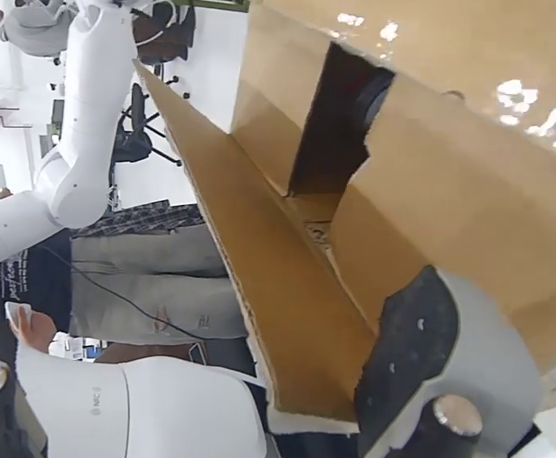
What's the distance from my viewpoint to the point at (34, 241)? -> 58.8 cm
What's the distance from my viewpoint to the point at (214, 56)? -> 249.8 cm
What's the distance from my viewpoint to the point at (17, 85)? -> 520.4 cm
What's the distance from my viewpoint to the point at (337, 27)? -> 18.3 cm
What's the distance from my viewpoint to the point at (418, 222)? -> 17.6 cm
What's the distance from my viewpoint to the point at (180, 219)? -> 107.7 cm
